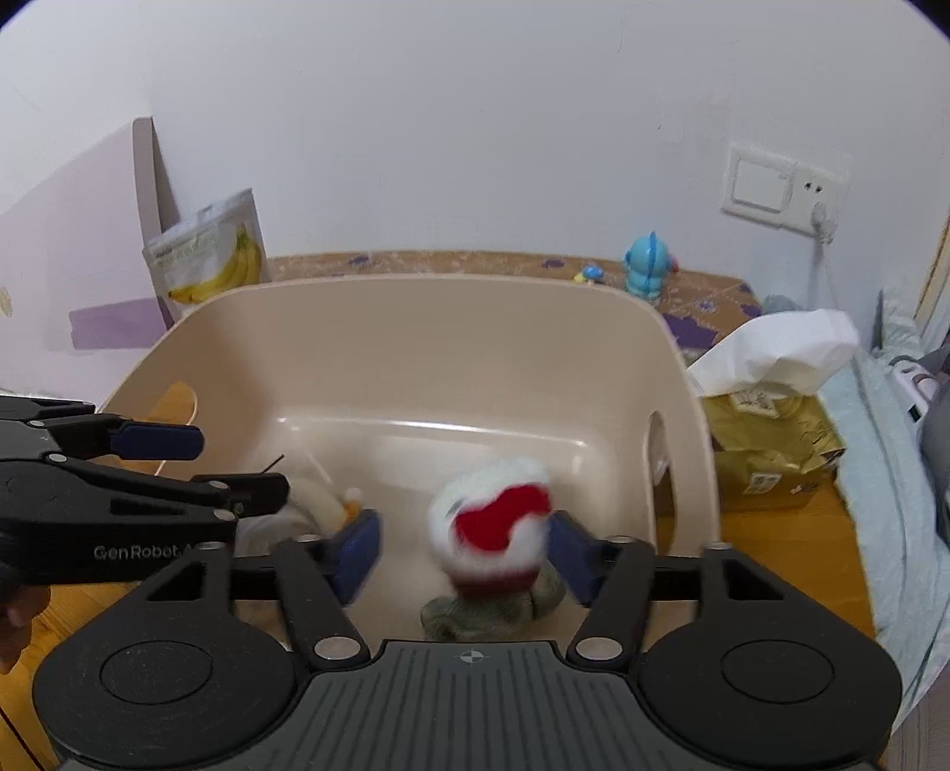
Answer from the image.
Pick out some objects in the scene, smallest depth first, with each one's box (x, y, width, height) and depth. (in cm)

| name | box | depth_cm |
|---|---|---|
| gold tissue pack | [701, 388, 144, 124] | 21.2 |
| beige plastic bin | [104, 275, 615, 373] | 30.5 |
| banana snack bag | [143, 189, 127, 132] | 35.3 |
| white wall socket | [722, 145, 127, 90] | 37.8 |
| white plug | [810, 202, 27, 42] | 38.0 |
| blue toy figurine | [623, 231, 50, 70] | 40.7 |
| brown patterned box | [271, 251, 490, 114] | 41.9 |

